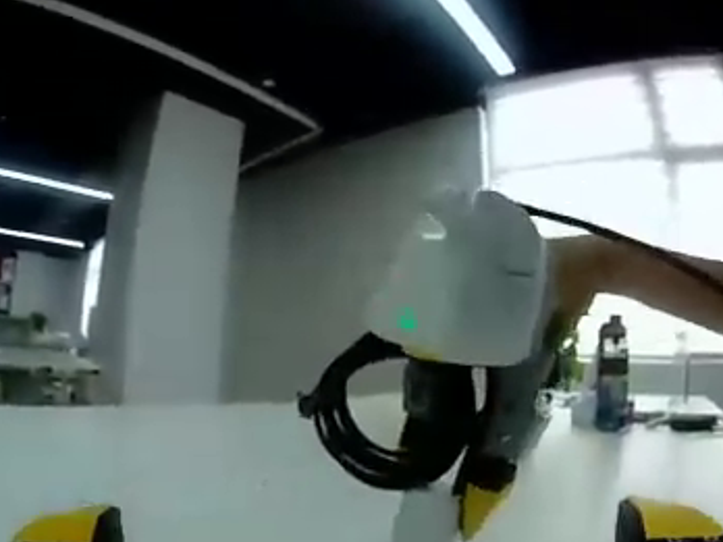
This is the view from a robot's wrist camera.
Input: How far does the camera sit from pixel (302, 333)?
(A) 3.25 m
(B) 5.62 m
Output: A
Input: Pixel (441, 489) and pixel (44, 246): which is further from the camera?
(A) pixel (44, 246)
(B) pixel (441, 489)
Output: A
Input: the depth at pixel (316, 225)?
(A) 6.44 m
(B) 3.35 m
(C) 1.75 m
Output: B
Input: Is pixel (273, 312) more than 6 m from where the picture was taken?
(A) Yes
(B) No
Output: B
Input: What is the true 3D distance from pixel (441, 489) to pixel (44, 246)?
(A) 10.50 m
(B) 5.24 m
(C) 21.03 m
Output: B
